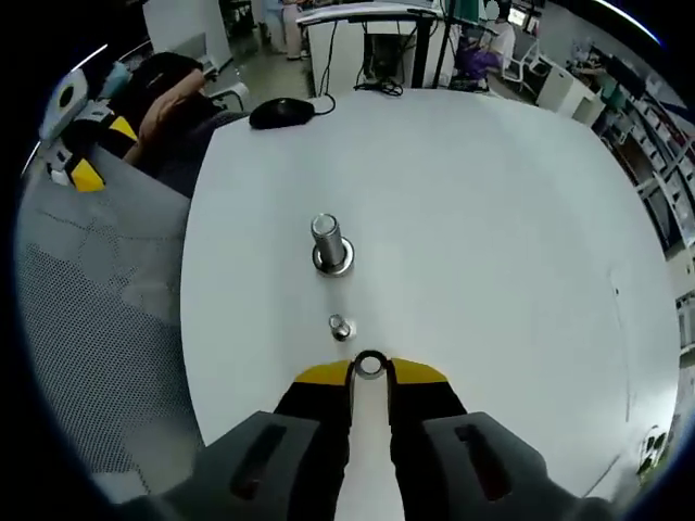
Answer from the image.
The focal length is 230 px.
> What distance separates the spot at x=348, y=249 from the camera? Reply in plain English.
Looks like 19.7 cm.
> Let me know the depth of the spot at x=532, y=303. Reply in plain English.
Looks like 19.4 cm.
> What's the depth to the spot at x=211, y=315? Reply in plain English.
Roughly 19.1 cm.
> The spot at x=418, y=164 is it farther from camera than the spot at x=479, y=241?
Yes
